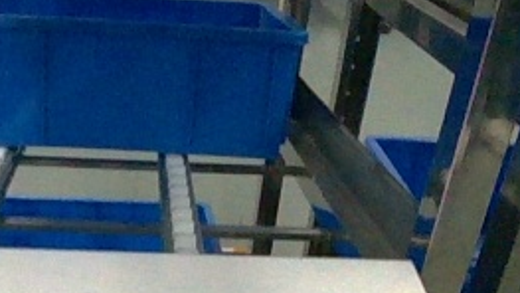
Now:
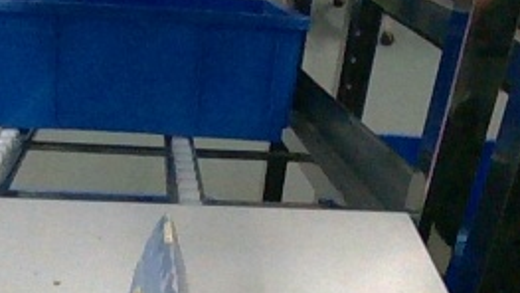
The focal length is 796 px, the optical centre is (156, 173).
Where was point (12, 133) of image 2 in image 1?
[1, 152]
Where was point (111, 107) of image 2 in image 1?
[102, 125]
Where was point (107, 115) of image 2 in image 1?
[98, 133]
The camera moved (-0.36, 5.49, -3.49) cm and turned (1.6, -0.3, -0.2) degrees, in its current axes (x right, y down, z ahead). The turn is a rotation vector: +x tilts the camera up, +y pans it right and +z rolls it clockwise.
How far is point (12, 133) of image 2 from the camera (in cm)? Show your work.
Same point in image 1: (1, 152)
Lens distortion: small
Without the rotation = (1, 152) rotated by (-1.6, 0.3, 0.2) degrees = (5, 174)
Disparity in y = 174 - 133 = 41 px
Pixels from centre = 174 - 173 = 1 px
Depth = (focal length · move down - pixels from centre · move ahead) / disparity = (796 · 5.49 - 1 · (-3.49)) / 41 = (4370.04 - (-3.49)) / 41 = 4373.53 / 41 = 106.7 cm
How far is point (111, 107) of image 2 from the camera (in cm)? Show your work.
Same point in image 1: (102, 125)
Lens distortion: small
Without the rotation = (102, 125) rotated by (-1.6, 0.3, 0.2) degrees = (106, 147)
Disparity in y = 147 - 107 = 40 px
Pixels from centre = 147 - 173 = -26 px
Depth = (focal length · move down - pixels from centre · move ahead) / disparity = (796 · 5.49 - (-26) · (-3.49)) / 40 = (4370.04 - 90.74) / 40 = 4279.3 / 40 = 107.0 cm
